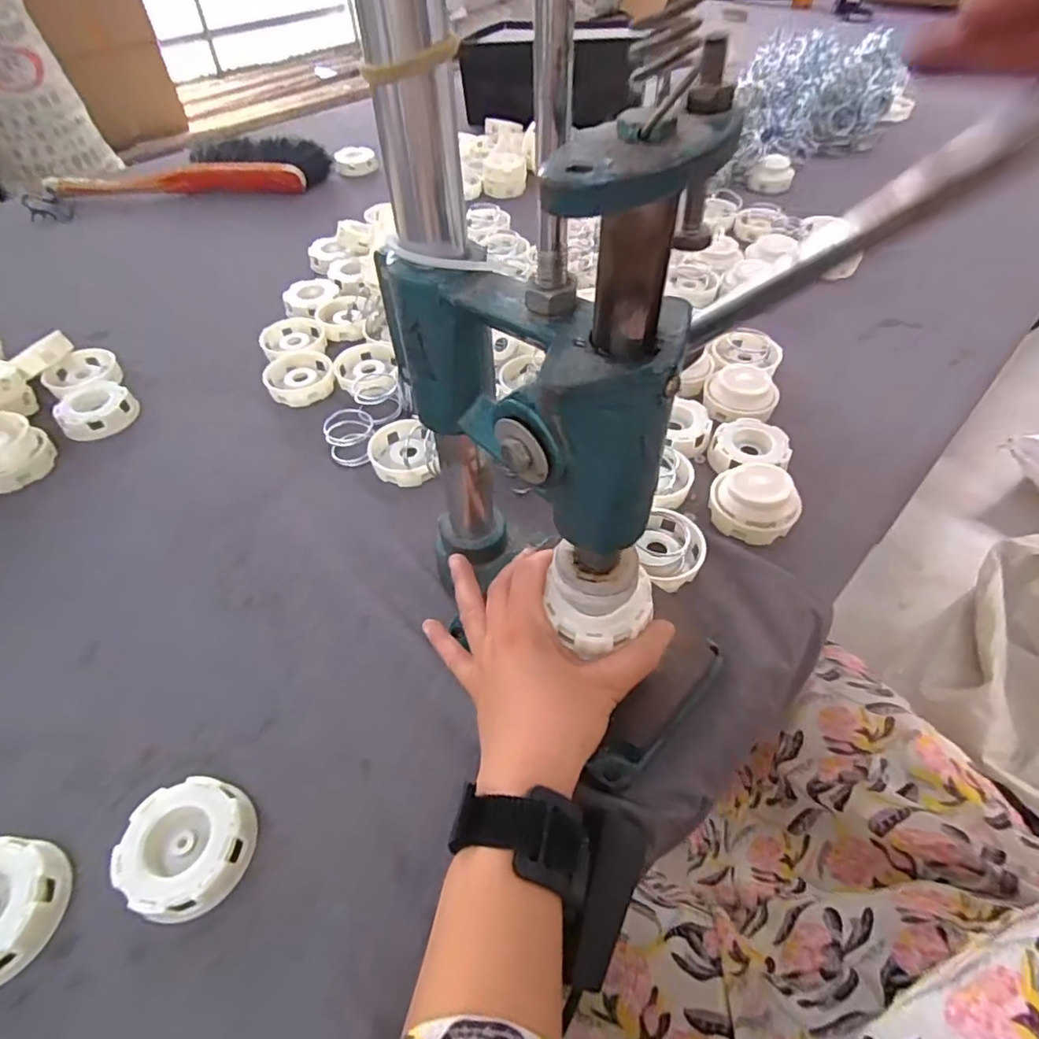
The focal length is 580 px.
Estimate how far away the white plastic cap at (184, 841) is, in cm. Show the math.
Edge pixels: (112, 850), (255, 849)
True size ≈ 7.7 cm
Apparent size = √((255 − 112)² + (850 − 849)²) = 143 px
Depth = focal length × true size ÷ apparent size = 580 × 7.7 ÷ 143 = 31.2 cm
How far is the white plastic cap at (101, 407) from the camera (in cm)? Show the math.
Edge pixels: (51, 412), (140, 412)
True size ≈ 8.5 cm
Apparent size = 140 − 51 = 89 px
Depth = focal length × true size ÷ apparent size = 580 × 8.5 ÷ 89 = 55.4 cm
